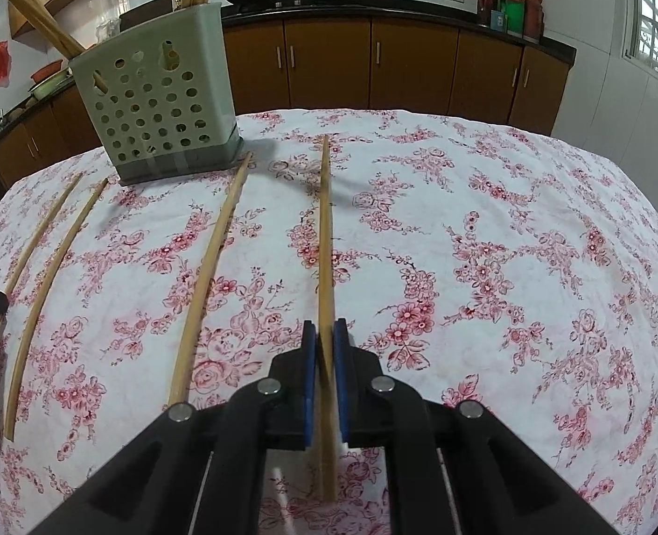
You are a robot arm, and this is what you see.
For this image, determine the depth of point x=122, y=137. No need to be exact. ~182 millimetres
the camera and point x=239, y=205 more than 80 millimetres apart? True or false? true
Give the pixel coordinates of the cloth. Answer "n/a" if you can't see it. x=512, y=260
